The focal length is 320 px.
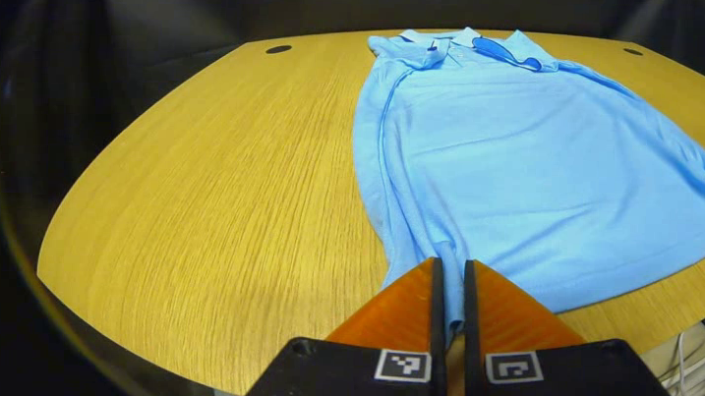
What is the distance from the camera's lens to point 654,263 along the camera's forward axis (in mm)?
117

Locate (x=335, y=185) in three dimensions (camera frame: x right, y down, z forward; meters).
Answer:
(-0.012, -0.010, 0.223)

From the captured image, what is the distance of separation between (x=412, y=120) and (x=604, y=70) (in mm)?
371

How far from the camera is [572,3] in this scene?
0.49m

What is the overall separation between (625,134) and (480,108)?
0.490ft

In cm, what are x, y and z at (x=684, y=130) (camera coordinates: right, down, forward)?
(35.5, -6.8, 19.1)

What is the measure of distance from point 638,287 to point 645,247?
1.33 inches

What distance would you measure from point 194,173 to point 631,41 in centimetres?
108.6

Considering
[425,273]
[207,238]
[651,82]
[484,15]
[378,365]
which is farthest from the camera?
[484,15]

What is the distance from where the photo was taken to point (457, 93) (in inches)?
11.92

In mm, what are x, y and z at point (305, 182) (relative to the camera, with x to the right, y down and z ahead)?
(-35, -12, 228)

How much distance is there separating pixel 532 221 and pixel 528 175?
49 mm

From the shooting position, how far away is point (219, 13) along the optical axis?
1.936ft

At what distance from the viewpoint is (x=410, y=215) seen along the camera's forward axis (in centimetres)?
18.4

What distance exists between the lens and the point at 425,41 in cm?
46.3

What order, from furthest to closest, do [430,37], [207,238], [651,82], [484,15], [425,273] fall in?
[484,15] > [430,37] > [651,82] > [207,238] > [425,273]

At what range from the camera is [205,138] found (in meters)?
0.30

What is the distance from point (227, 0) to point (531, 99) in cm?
70.5

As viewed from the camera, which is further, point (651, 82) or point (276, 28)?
point (276, 28)

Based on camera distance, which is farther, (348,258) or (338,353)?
(348,258)

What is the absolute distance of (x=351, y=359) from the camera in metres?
0.08

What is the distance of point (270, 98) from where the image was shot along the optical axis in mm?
359

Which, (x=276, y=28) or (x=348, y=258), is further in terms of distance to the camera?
(x=276, y=28)
